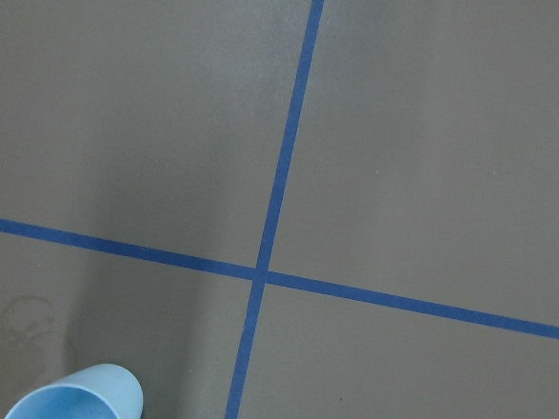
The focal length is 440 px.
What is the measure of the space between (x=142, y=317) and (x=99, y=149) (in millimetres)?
136

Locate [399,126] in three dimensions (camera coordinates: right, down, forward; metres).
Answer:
(0.100, -0.070, 0.366)

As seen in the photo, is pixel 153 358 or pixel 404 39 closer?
pixel 153 358

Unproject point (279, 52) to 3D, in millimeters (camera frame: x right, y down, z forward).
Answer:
(0, -130, 363)

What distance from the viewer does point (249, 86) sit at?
1.180 feet

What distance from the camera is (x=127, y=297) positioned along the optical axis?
34.4 cm

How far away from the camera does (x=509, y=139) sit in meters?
0.372

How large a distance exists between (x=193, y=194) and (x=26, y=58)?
172mm

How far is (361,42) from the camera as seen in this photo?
0.368 metres

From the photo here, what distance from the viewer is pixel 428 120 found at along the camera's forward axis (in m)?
0.368

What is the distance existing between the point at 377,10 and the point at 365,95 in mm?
75

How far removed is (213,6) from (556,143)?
0.313 metres

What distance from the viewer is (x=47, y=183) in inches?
13.56

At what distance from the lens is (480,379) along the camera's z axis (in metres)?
0.359

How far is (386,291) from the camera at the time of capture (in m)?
0.358

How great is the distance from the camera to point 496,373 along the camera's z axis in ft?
1.182

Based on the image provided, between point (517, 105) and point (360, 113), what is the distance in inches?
5.42

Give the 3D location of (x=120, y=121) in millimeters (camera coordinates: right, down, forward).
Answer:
(-127, -70, 351)

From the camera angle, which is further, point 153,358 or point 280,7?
point 280,7

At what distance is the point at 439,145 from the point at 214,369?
25.9 cm

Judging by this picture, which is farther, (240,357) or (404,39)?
(404,39)
